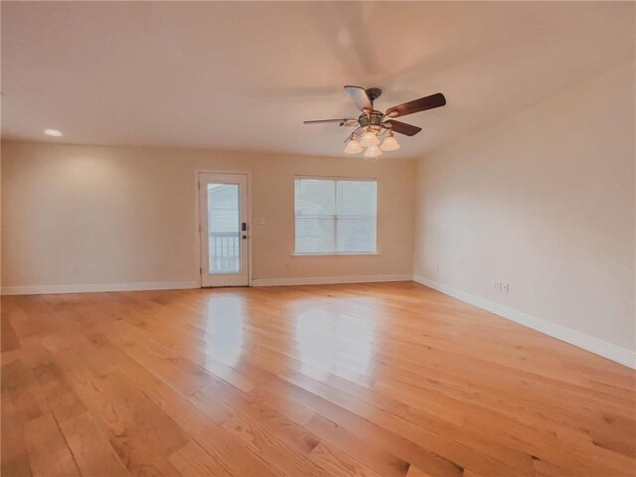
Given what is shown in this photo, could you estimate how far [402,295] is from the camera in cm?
440

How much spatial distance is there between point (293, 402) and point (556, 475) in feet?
4.44

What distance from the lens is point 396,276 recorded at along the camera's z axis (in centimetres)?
552

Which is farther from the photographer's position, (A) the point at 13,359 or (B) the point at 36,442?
(A) the point at 13,359

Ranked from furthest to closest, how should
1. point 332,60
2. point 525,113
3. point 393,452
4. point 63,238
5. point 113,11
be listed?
point 63,238 → point 525,113 → point 332,60 → point 113,11 → point 393,452

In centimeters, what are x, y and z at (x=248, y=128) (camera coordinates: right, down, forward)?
(-92, -146, 367)

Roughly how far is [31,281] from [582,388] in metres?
6.82

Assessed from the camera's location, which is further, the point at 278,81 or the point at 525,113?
the point at 525,113

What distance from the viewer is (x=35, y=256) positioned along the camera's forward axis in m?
4.33

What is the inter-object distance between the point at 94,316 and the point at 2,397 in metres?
1.67

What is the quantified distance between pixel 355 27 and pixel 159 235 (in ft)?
14.2

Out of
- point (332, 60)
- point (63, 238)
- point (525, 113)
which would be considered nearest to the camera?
point (332, 60)

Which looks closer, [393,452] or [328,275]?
[393,452]

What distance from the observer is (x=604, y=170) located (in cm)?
242

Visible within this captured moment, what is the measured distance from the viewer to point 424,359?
93.4 inches

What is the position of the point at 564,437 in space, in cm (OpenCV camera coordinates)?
(135, 109, 151)

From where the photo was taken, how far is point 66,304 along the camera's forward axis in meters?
3.81

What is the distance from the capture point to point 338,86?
254cm

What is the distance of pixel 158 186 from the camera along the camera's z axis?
15.3 feet

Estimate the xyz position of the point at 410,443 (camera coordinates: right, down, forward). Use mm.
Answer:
(489, 1080, 1459)

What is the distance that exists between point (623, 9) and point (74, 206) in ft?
21.1

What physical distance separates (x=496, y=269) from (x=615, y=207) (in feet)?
4.65

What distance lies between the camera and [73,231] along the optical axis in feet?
14.6
